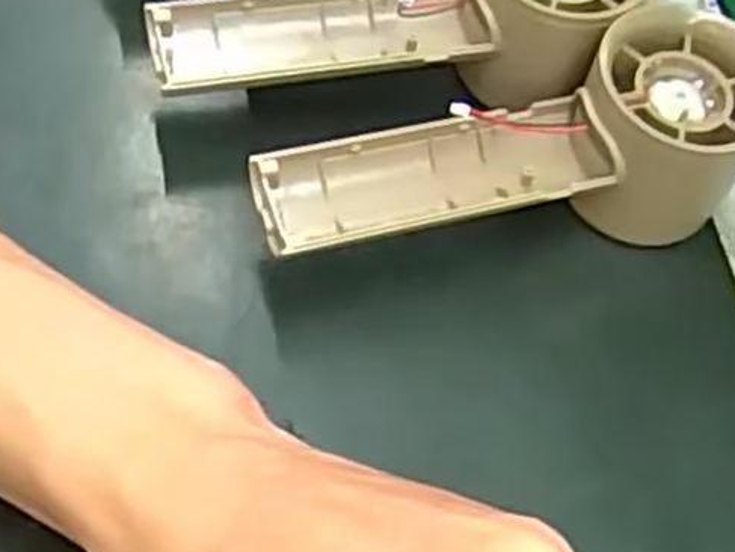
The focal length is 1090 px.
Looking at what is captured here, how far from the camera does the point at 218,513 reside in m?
0.213

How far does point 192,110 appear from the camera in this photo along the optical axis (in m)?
0.375

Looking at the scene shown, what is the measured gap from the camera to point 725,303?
0.346 m

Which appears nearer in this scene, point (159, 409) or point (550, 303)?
point (159, 409)

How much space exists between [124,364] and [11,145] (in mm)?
127

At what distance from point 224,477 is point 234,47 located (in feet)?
0.571

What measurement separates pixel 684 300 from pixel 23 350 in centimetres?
20.4

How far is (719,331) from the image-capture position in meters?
0.339

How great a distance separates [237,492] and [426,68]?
183mm

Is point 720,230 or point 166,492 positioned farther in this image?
point 720,230

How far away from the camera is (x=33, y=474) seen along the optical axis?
0.750 feet

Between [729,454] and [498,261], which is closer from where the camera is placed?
[729,454]

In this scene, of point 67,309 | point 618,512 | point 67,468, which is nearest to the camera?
point 67,468

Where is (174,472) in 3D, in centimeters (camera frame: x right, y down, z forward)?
(-3.9, 4.0, 22.3)

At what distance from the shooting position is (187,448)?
9.00 inches

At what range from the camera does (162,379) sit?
24.5cm

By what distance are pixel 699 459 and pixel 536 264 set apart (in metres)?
0.079

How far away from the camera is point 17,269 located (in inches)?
10.17

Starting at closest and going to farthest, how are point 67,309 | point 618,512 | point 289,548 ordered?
point 289,548, point 67,309, point 618,512

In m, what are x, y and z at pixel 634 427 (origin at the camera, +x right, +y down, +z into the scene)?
(0.078, 0.044, 0.313)

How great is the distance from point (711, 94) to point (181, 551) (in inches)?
8.41

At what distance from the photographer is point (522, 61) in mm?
347

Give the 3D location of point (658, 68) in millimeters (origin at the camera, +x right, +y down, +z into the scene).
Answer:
(90, -64, 329)
